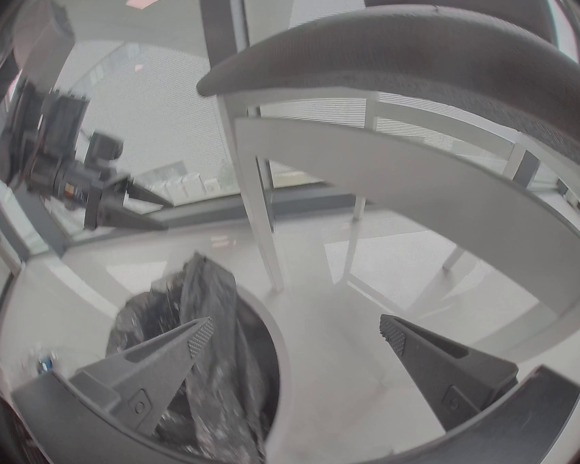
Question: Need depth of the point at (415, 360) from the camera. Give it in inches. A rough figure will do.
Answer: 2 in

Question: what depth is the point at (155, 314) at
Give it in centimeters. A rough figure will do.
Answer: 17 cm

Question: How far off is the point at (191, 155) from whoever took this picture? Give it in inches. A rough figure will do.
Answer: 23 in

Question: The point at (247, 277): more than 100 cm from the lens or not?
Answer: No

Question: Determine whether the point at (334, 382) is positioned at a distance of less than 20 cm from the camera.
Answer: No

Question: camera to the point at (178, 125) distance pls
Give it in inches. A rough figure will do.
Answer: 19 in

